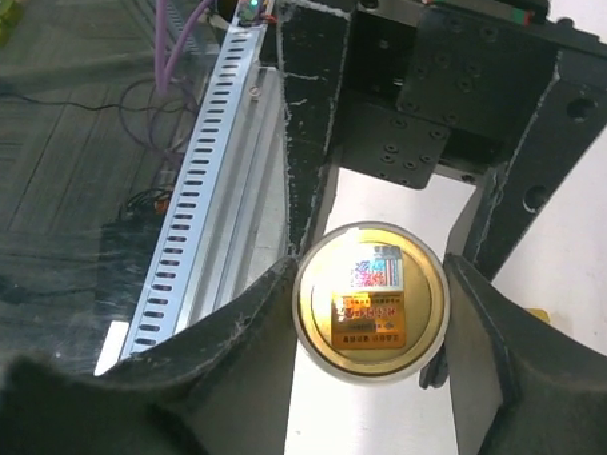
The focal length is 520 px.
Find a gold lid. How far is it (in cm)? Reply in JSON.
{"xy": [370, 284], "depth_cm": 12.8}
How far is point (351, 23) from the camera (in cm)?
14.2
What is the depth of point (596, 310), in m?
0.377
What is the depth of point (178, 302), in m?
0.420
